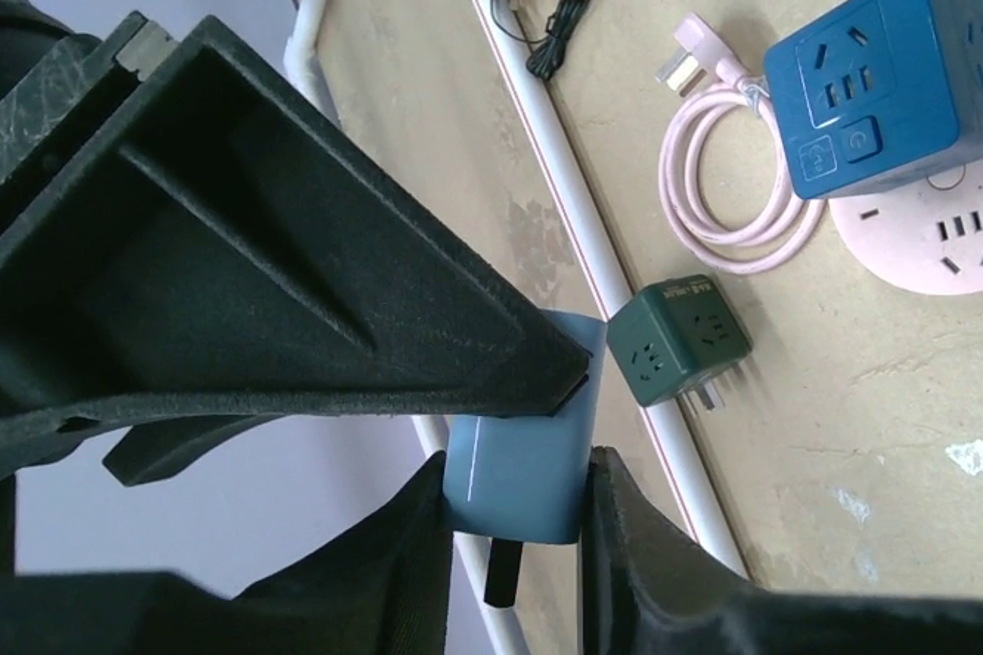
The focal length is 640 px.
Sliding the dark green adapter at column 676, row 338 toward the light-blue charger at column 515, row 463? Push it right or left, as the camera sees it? Left
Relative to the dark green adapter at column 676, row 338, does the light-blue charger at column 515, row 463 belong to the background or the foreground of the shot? The foreground
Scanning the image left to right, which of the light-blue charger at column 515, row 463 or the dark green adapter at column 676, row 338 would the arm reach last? The dark green adapter
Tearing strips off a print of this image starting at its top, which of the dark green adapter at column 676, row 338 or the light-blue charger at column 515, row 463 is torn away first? The dark green adapter
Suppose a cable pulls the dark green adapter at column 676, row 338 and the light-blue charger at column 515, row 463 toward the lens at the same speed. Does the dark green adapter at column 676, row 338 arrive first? No
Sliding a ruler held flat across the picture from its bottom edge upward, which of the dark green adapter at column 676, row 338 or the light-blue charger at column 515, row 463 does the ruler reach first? The light-blue charger
